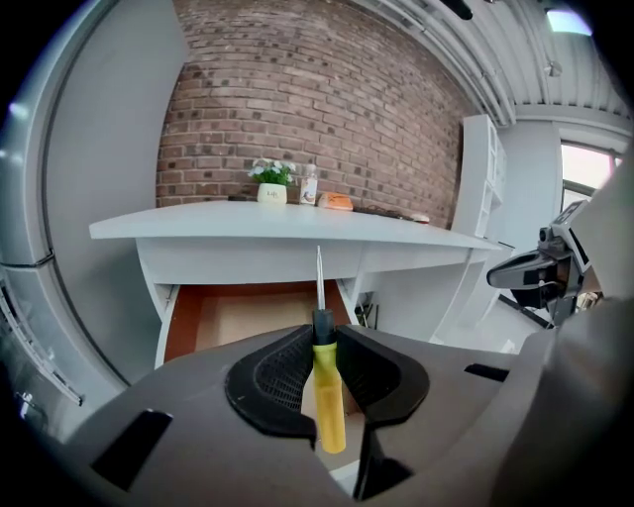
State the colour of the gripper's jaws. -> The gripper's jaws are black.
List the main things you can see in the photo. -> Screwdriver, open drawer, table, potted flowers, bottle, robot gripper
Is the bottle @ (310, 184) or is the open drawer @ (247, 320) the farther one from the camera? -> the bottle
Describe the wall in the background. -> A brown-red brick wall
